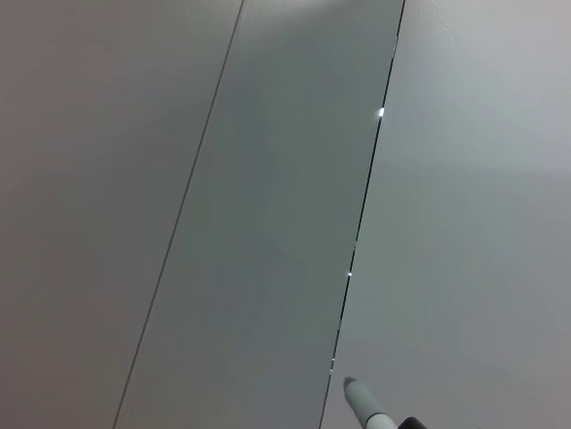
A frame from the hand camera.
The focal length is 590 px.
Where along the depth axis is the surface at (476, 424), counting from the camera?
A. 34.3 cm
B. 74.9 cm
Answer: B
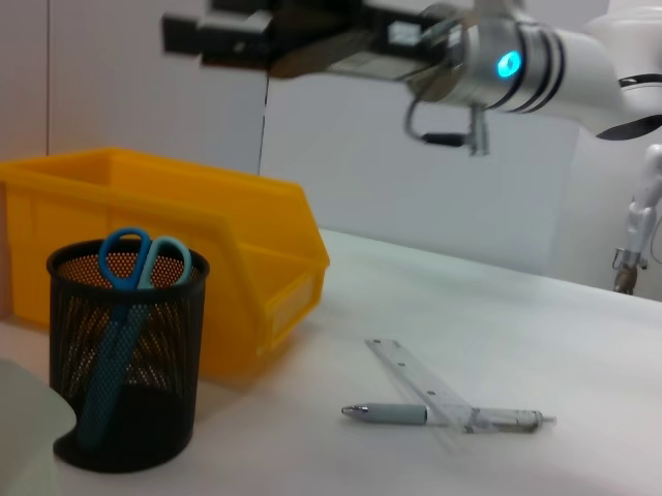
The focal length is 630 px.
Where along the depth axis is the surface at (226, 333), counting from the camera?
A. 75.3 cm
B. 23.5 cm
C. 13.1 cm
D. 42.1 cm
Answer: D
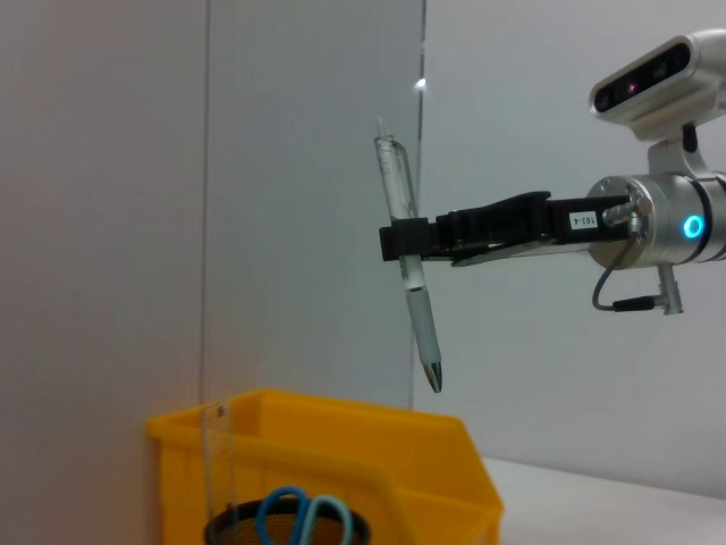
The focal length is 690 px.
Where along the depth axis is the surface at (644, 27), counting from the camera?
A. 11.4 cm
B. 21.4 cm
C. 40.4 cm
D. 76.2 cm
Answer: D
